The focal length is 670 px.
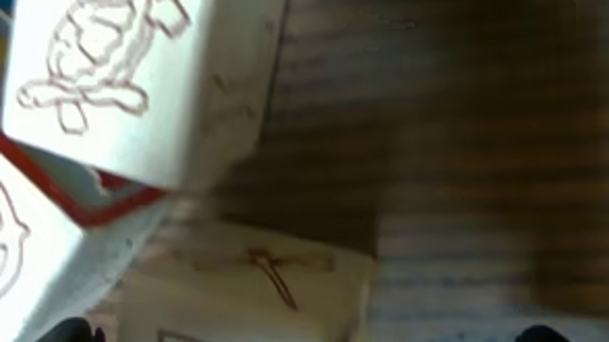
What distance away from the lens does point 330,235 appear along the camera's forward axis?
119mm

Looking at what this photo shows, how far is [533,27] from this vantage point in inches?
3.96

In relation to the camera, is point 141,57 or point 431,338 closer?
point 141,57

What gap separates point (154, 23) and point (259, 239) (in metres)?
0.044

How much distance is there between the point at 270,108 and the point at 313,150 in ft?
0.034

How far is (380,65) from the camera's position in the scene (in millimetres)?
109

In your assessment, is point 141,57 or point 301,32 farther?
point 301,32

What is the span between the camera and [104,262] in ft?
0.376

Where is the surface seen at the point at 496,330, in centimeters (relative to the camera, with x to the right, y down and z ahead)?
(3.2, 2.6, 11.3)

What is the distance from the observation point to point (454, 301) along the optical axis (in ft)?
0.374

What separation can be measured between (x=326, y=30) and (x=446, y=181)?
0.105 feet

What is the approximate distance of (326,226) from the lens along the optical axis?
118 mm

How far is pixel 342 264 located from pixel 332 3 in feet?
0.141

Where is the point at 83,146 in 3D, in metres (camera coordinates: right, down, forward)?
(-0.031, -0.004, 0.095)

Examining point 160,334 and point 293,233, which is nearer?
point 160,334

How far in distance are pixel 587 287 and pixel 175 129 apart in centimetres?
6.8

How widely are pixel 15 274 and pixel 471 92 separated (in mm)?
75

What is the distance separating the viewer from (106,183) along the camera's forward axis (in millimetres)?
109

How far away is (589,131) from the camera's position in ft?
0.332

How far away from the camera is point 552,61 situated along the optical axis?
101 mm

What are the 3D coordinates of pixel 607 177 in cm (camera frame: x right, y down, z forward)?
(4.7, 0.1, 10.2)
